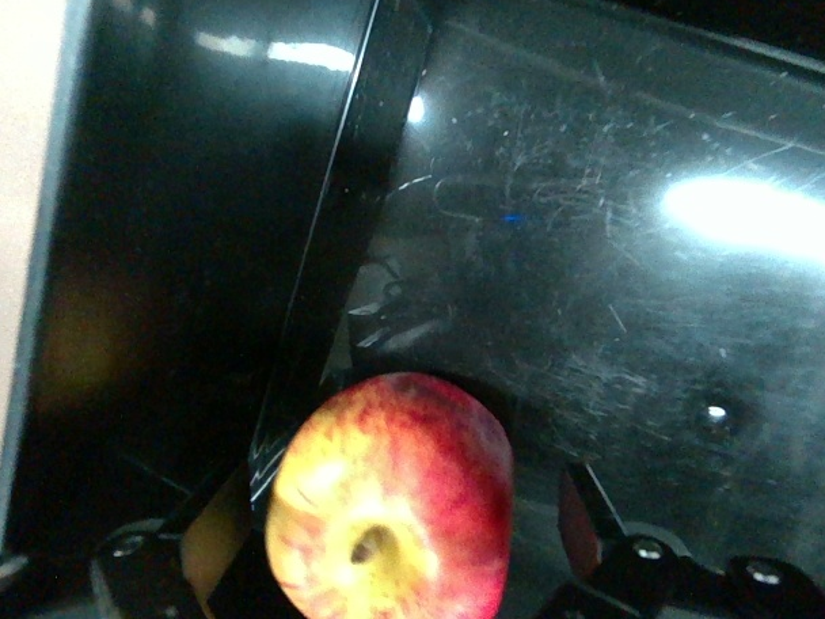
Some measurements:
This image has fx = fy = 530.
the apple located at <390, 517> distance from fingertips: 0.038 m
